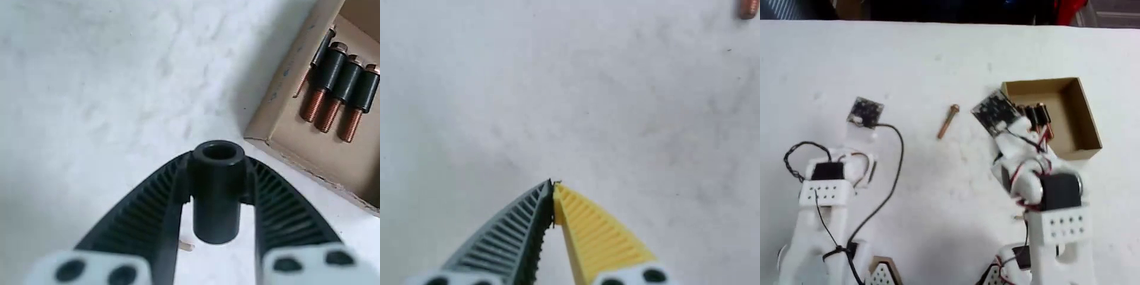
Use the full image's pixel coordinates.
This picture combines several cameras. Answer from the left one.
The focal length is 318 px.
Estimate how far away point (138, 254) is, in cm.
8.0
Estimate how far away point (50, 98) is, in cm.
23.3
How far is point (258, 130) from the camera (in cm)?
24.4
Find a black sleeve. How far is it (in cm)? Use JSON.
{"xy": [216, 192], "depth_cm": 12.0}
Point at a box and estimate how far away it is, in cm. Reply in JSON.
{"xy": [283, 96], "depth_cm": 23.6}
